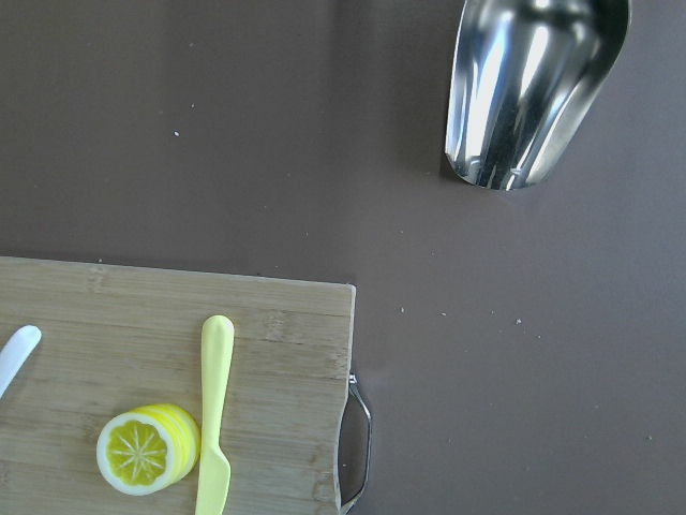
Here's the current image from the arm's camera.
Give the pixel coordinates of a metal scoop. <531, 87>
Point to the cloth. not in frame
